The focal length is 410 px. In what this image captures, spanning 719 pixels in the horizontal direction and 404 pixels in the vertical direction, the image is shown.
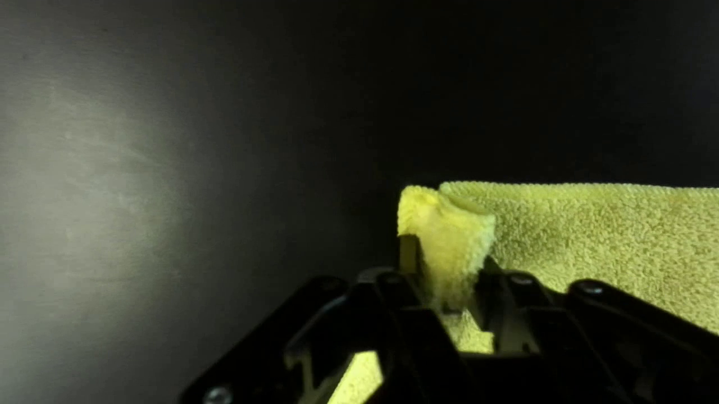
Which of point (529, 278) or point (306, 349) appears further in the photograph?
point (529, 278)

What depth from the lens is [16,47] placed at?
151 millimetres

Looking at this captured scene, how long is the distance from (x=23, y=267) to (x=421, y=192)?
0.555 feet

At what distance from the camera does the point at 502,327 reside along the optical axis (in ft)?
0.43

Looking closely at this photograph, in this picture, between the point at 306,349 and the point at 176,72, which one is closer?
the point at 306,349

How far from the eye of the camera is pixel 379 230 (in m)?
0.17

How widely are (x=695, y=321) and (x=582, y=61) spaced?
118 millimetres

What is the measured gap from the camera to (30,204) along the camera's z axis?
0.547ft

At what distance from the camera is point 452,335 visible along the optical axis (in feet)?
0.53

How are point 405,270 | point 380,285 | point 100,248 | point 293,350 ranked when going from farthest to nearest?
point 100,248, point 405,270, point 380,285, point 293,350

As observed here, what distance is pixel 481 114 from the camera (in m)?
0.16

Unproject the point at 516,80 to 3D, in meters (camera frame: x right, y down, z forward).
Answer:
(0.059, -0.047, 0.157)

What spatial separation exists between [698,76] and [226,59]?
180 mm

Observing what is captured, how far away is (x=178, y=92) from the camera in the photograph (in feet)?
0.51

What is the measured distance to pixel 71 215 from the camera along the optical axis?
168 millimetres

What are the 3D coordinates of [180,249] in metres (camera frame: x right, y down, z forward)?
(-0.076, 0.019, 0.173)

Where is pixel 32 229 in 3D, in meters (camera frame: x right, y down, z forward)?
(-0.135, 0.011, 0.169)

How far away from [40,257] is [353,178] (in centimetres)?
13.5

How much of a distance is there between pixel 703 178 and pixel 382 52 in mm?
141

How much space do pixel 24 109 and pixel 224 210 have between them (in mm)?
83

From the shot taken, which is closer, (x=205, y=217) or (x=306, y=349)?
(x=306, y=349)

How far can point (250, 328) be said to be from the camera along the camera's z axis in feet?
0.60

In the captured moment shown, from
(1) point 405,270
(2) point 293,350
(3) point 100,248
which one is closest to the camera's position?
(2) point 293,350
